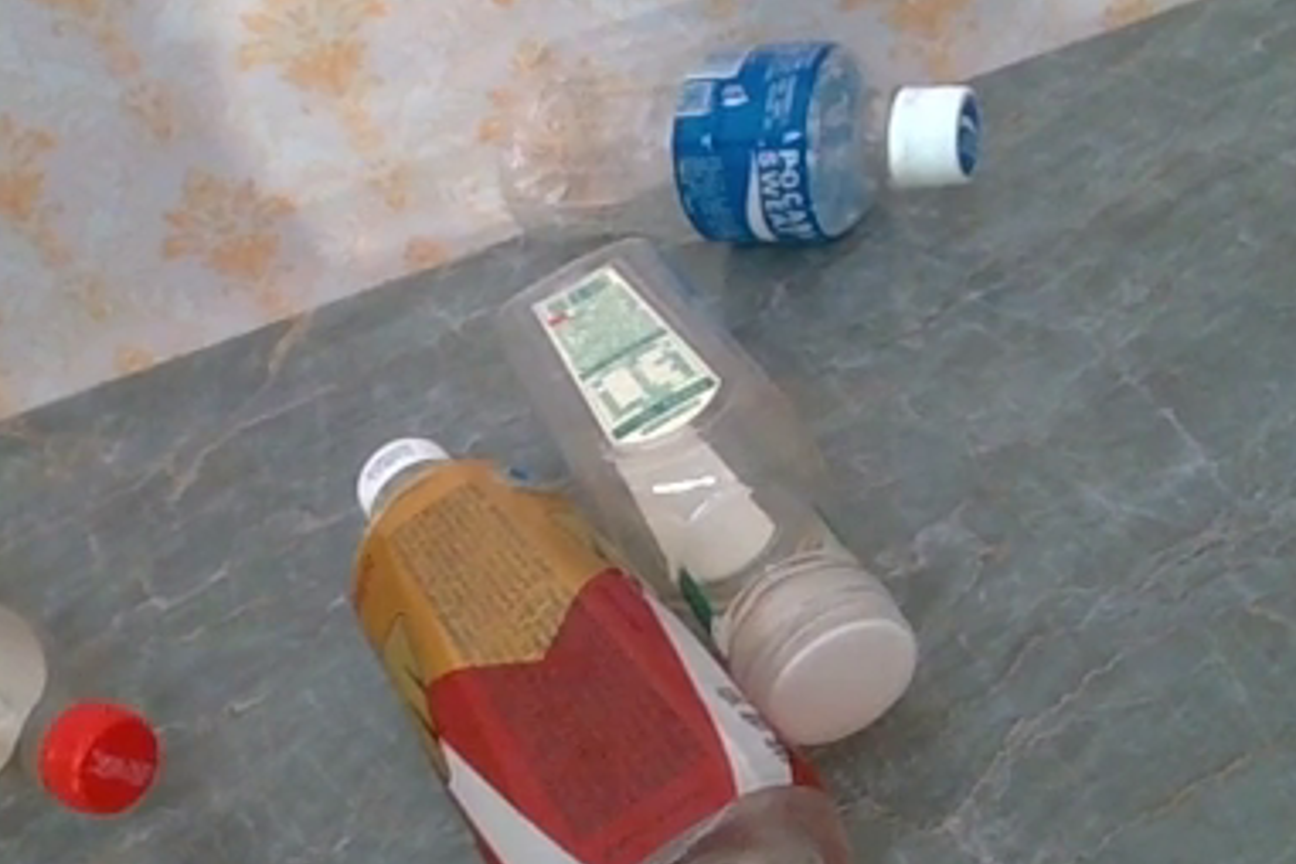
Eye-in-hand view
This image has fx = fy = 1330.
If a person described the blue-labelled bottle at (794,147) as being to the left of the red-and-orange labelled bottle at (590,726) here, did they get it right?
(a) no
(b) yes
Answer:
a
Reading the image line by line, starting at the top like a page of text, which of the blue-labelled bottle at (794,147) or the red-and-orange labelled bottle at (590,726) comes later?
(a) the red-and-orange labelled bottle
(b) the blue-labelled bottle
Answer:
a
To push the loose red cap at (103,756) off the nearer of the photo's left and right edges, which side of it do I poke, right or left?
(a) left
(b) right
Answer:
b
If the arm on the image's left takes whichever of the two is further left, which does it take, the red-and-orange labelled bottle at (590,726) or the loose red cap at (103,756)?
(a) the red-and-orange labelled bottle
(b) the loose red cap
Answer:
b
